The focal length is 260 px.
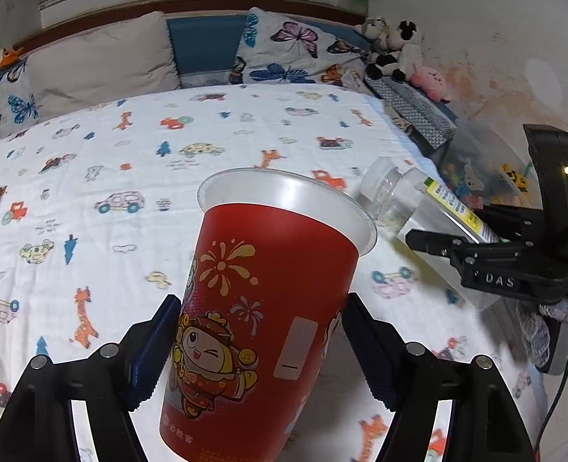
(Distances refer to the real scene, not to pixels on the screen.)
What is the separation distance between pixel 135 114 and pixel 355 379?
1.372 feet

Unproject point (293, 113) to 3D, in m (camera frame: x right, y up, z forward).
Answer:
(0.017, 0.178, 0.373)

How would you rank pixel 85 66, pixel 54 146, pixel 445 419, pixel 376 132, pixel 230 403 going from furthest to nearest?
pixel 85 66 → pixel 376 132 → pixel 54 146 → pixel 445 419 → pixel 230 403

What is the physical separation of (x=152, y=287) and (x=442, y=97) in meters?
1.283

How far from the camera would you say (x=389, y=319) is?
20.1 cm

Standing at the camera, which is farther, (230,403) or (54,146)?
(54,146)

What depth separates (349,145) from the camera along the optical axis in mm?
342

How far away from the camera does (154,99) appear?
0.353 m

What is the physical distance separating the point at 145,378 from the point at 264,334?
0.043m

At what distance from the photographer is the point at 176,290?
18.5cm

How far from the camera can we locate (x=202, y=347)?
80 mm

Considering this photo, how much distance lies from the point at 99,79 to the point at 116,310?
929 mm

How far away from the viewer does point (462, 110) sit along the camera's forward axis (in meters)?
0.899

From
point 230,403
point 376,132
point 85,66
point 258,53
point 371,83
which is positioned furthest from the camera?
point 371,83

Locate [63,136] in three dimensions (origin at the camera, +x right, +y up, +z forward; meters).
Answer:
(-0.325, 0.143, 0.272)

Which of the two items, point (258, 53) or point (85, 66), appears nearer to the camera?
point (85, 66)

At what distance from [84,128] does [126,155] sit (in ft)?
0.419

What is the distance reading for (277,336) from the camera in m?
0.080

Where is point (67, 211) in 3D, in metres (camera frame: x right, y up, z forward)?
(-0.221, 0.020, 0.203)

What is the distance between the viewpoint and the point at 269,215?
0.289 feet

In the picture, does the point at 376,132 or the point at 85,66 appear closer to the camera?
the point at 376,132

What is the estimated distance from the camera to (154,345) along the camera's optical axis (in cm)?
7.8

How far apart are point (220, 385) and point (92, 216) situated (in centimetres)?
22.0
